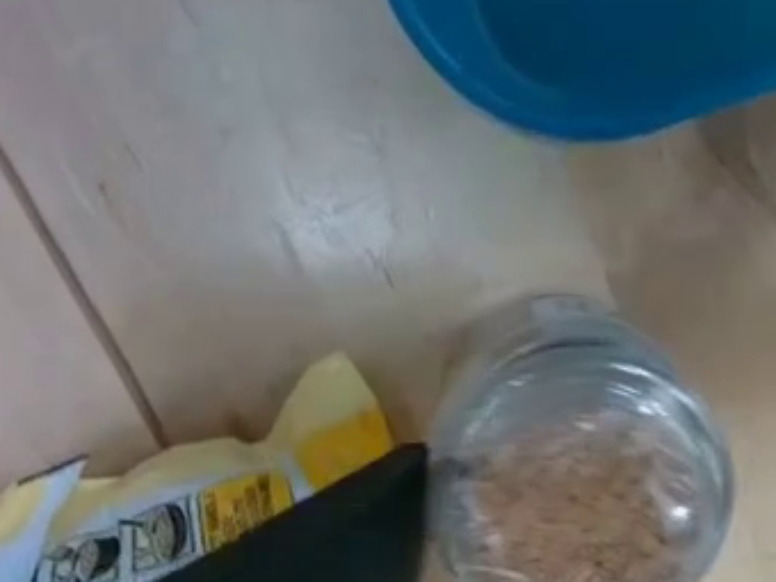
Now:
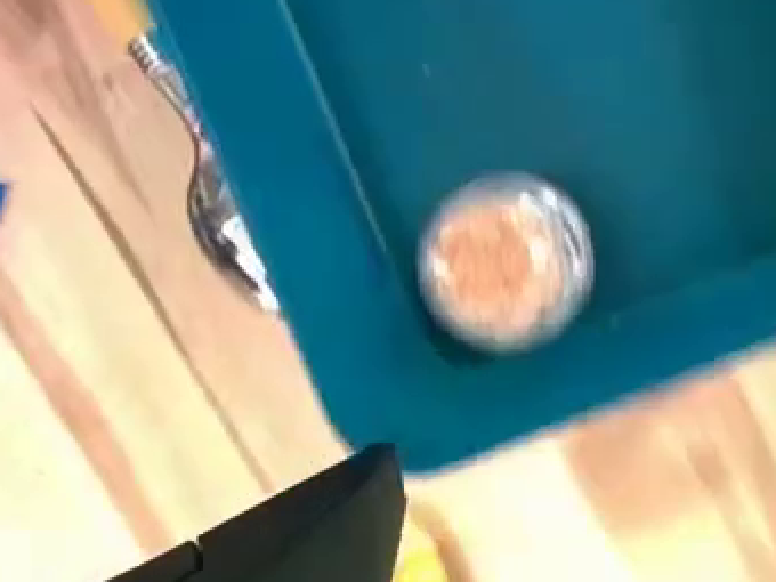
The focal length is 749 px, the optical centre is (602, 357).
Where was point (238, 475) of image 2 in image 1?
[5, 268]
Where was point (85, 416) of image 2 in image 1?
out of view
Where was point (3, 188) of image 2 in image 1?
out of view
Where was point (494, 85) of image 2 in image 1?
out of view
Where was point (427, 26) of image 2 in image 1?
out of view
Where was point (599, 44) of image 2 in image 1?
out of view
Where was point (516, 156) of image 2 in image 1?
out of view
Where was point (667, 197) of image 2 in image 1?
out of view
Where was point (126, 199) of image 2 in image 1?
out of view
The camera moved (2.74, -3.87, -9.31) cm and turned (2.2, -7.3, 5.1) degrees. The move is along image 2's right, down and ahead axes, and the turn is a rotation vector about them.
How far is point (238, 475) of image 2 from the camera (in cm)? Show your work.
Match in image 1: (5, 268)
Lens distortion: too large to triangulate
Depth by eye ≈ 23.2 cm
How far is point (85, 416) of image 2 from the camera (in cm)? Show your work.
Match in image 1: out of view, so can't triangulate
Depth by eye ≈ 22.8 cm
